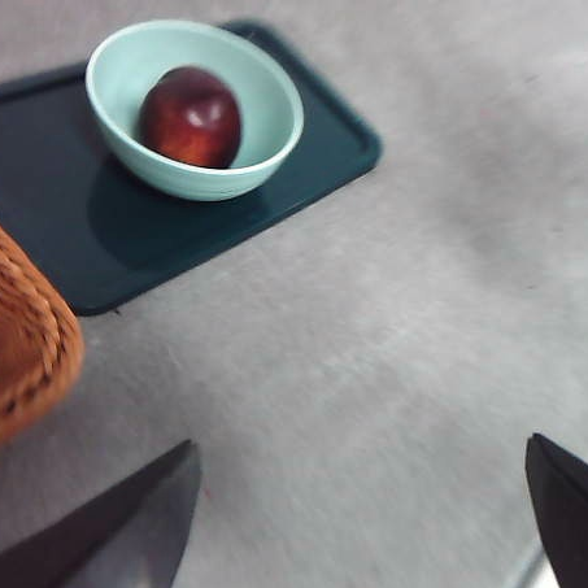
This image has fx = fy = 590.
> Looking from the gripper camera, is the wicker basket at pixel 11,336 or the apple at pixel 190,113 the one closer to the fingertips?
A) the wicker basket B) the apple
A
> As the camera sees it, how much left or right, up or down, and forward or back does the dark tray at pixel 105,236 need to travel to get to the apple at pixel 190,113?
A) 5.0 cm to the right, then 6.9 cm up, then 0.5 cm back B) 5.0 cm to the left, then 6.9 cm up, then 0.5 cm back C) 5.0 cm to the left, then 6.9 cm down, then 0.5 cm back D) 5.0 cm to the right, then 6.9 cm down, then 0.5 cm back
A
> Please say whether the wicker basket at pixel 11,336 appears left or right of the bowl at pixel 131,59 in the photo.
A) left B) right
A
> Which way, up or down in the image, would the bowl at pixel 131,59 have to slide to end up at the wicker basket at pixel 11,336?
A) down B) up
A
